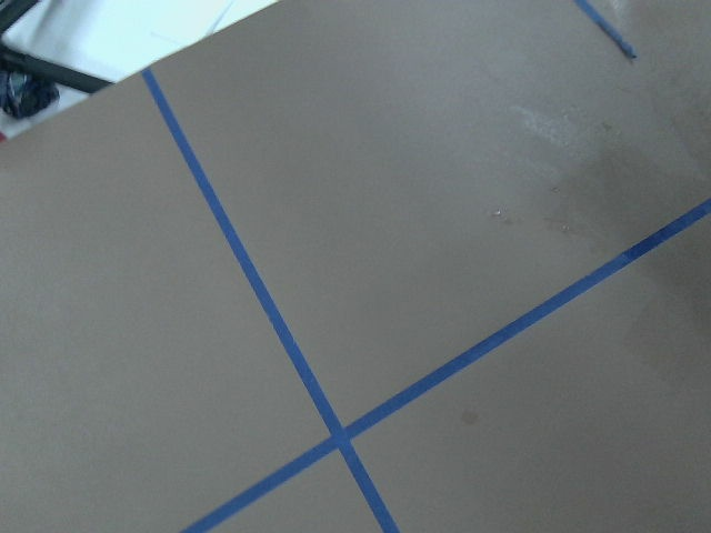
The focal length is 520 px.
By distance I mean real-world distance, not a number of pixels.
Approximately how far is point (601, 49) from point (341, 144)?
0.858ft

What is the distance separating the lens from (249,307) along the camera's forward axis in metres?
0.427

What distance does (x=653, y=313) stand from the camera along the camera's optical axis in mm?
402

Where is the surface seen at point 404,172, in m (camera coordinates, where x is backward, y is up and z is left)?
(-0.458, 0.086, -0.043)

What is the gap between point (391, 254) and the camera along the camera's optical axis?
43.3cm

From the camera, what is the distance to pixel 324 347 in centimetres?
41.1

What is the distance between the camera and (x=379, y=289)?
42.4 centimetres

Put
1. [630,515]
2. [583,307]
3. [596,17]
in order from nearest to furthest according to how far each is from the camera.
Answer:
[630,515], [583,307], [596,17]

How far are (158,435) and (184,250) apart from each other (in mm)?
153

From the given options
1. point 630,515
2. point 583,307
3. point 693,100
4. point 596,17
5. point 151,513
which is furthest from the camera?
point 596,17

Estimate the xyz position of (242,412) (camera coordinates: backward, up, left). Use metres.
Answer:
(-0.399, -0.110, 0.087)

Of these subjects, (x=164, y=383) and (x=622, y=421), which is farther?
(x=164, y=383)

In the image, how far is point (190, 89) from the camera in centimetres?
50.3

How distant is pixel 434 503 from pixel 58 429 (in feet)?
0.970

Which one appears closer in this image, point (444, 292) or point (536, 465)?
point (536, 465)

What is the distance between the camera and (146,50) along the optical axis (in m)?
0.655

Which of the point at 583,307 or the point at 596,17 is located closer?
the point at 583,307

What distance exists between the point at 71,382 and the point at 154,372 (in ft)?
0.227

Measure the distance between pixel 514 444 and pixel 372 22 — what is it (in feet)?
1.344

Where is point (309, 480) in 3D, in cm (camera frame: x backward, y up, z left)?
(-37.9, -15.5, 3.4)

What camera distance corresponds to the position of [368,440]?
0.385 m

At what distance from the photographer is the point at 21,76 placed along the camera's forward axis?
592 mm

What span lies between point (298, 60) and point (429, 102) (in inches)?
5.37
